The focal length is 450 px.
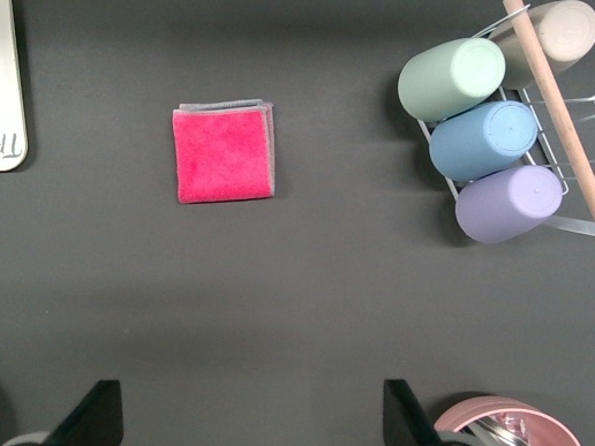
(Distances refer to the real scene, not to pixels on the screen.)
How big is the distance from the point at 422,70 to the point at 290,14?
0.190m

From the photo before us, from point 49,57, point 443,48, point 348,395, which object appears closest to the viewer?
point 443,48

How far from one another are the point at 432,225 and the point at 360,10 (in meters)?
0.281

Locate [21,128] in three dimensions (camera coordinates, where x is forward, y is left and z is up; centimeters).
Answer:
(55.0, 35.2, 12.1)

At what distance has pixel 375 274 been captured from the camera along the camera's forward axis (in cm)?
59.3

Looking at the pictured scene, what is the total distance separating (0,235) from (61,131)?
16.4cm

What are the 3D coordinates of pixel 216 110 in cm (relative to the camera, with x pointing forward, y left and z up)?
(54.8, 10.0, 13.9)

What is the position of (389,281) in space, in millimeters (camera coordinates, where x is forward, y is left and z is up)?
(595, -120, -78)

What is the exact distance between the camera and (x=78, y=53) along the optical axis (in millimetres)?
546

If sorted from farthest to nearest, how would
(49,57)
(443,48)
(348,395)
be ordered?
(348,395), (49,57), (443,48)

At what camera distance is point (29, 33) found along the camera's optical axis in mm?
541

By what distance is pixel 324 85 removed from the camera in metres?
0.561

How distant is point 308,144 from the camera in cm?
56.9

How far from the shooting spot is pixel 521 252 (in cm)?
59.7

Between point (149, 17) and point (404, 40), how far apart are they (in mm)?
313

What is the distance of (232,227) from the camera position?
0.579m

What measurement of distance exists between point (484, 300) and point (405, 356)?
0.130 metres

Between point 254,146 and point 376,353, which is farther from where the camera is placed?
point 376,353

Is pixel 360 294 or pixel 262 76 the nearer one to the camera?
pixel 262 76

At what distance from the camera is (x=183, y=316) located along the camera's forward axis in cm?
59.2

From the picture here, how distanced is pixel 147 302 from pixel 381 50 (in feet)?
1.450

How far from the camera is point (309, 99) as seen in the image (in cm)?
56.2

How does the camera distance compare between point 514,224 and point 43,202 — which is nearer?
point 514,224
